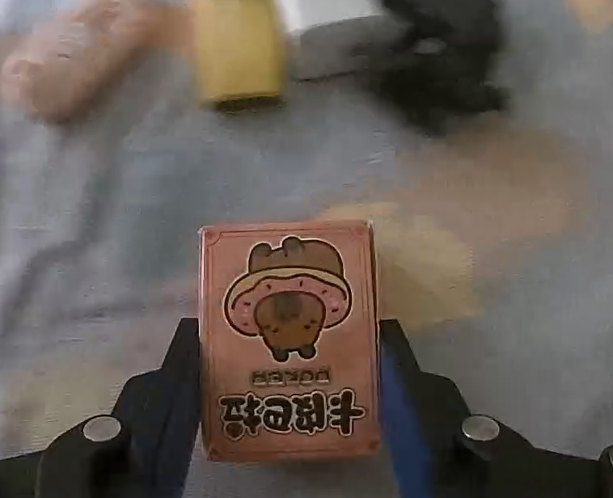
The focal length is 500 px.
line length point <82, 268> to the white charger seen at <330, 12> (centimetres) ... 10
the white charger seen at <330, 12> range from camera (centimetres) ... 13
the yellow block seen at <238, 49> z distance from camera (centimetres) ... 14
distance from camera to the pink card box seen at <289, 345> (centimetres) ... 11
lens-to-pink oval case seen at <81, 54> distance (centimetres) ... 14
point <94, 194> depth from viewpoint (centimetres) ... 14
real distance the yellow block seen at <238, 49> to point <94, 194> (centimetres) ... 6
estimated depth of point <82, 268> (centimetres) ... 14
